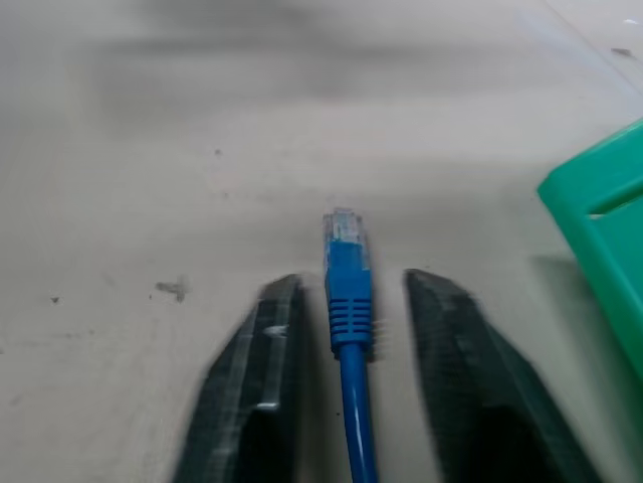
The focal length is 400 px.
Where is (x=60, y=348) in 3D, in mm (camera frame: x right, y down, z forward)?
(-61, 26, 94)

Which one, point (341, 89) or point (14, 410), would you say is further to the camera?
point (341, 89)

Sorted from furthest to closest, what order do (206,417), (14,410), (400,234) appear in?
1. (400,234)
2. (14,410)
3. (206,417)

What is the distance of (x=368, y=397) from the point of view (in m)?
0.094

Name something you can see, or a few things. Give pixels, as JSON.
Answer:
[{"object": "blue cable", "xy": [350, 292]}]

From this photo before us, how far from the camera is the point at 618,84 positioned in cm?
18.9

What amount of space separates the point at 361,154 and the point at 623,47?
0.575 feet

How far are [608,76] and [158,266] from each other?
222mm

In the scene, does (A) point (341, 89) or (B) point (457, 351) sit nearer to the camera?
(B) point (457, 351)

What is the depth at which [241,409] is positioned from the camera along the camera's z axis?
0.061 meters

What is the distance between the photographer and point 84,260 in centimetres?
10.8

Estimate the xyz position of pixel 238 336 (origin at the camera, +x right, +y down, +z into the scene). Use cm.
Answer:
(-1.5, 1.8, 7.4)

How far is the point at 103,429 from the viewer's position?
0.085m

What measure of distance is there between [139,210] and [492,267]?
10.7 cm

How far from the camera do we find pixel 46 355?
0.092 m

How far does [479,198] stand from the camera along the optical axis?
0.131 metres

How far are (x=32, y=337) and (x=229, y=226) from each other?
0.056 metres

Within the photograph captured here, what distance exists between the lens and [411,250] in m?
0.119
